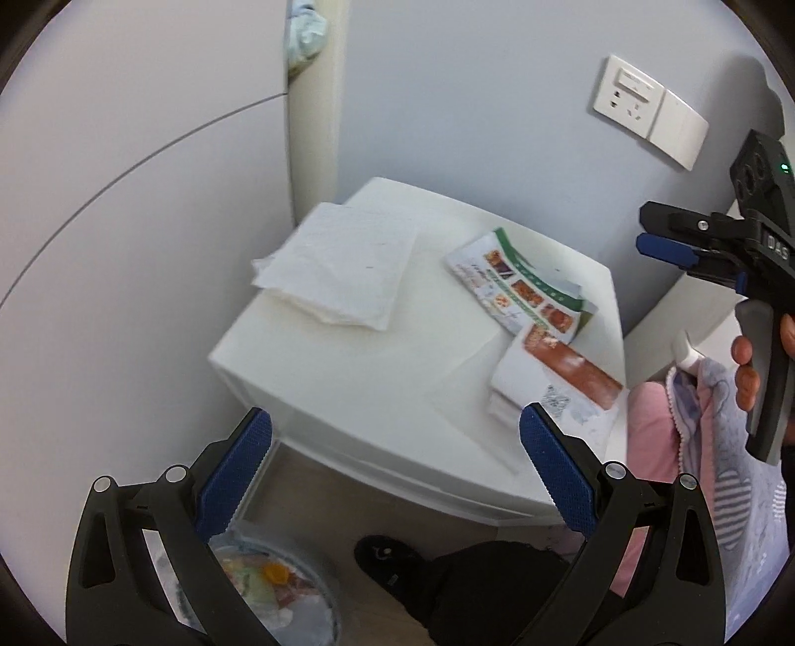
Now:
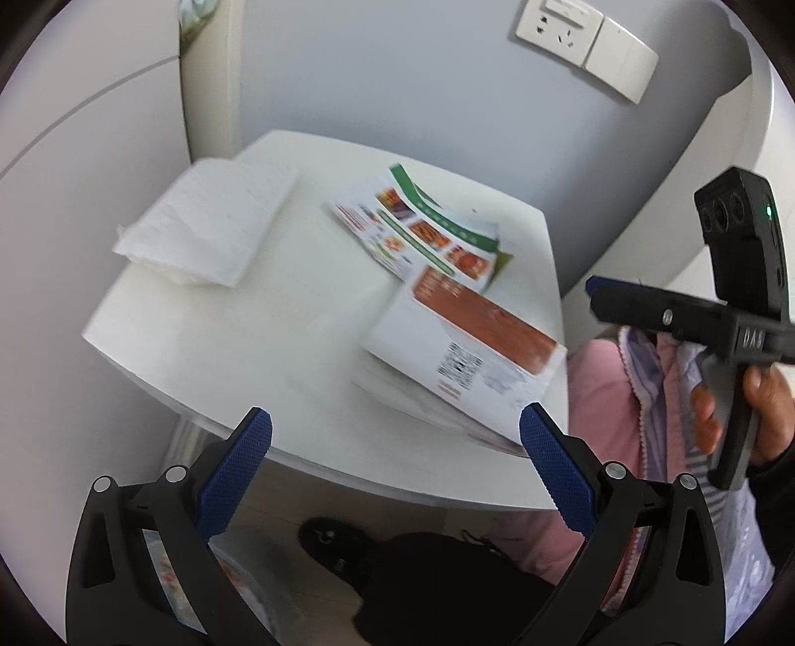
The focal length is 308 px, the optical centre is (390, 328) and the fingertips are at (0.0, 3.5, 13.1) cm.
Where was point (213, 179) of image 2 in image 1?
[343, 226]
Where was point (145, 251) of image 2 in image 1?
[290, 288]
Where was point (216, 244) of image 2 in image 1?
[360, 289]
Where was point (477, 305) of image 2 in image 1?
[567, 355]
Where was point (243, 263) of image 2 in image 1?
[388, 310]
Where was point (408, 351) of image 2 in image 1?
[521, 390]
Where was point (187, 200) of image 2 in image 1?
[322, 244]
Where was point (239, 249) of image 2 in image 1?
[383, 297]
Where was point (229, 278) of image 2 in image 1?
[378, 322]
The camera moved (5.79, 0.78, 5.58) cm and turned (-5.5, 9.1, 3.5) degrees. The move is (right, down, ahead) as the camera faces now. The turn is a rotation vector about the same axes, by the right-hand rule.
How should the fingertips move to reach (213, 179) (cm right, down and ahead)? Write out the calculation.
In image 1: (343, 226)
Lens distortion: too large to triangulate
Depth by eye ≈ 22.4 cm
Right of the camera ≈ -16.2 cm
Down from the camera ≈ -13.6 cm
Offset = (right, down, depth) - fingertips = (-16.2, -13.6, 22.4) - (0.0, 3.5, 13.1) = (-16.2, -17.1, 9.3) cm
Would the fingertips close on that exact spot? no
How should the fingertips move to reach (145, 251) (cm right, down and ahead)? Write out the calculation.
In image 1: (290, 288)
Lens distortion: too large to triangulate
Depth by eye ≈ 16.7 cm
Right of the camera ≈ -17.9 cm
Down from the camera ≈ -5.6 cm
Offset = (right, down, depth) - fingertips = (-17.9, -5.6, 16.7) - (0.0, 3.5, 13.1) = (-17.9, -9.1, 3.6) cm
Would the fingertips close on that exact spot? no
